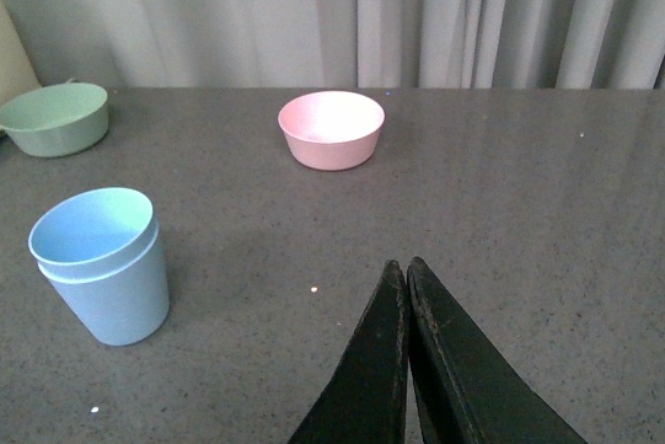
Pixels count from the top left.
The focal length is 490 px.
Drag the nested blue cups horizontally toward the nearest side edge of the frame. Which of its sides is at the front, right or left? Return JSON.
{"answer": "left"}
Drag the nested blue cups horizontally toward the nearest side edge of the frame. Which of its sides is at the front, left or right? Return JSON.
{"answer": "left"}
